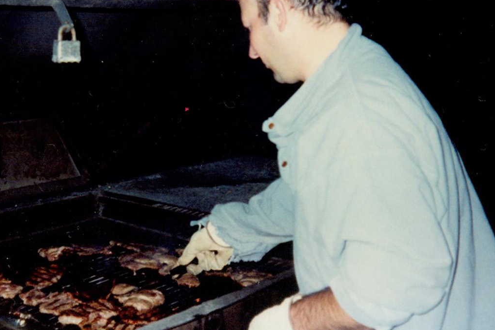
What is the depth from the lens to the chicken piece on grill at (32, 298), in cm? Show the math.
Edge pixels: (18, 295), (46, 295)
Real size across the line of sight ≈ 14.6 cm
Apparent size = 46 - 18 = 28 px
Focal length ≈ 530 px
Depth = focal length * real size / apparent size = 530 * 14.6 / 28 = 276.4 cm
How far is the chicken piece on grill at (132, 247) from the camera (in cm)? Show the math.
Edge pixels: (108, 243), (154, 248)
Real size across the line of sight ≈ 30.9 cm
Apparent size = sqrt((154 - 108)^2 + (248 - 243)^2) = 46 px
Depth = focal length * real size / apparent size = 530 * 30.9 / 46 = 356.0 cm
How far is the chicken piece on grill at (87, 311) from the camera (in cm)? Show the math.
Edge pixels: (59, 315), (117, 315)
Real size across the line of sight ≈ 28.7 cm
Apparent size = 117 - 59 = 58 px
Depth = focal length * real size / apparent size = 530 * 28.7 / 58 = 262.3 cm
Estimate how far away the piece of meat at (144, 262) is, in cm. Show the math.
Edge pixels: (118, 257), (176, 264)
Real size across the line of sight ≈ 36.4 cm
Apparent size = sqrt((176 - 118)^2 + (264 - 257)^2) = 58 px
Depth = focal length * real size / apparent size = 530 * 36.4 / 58 = 332.6 cm
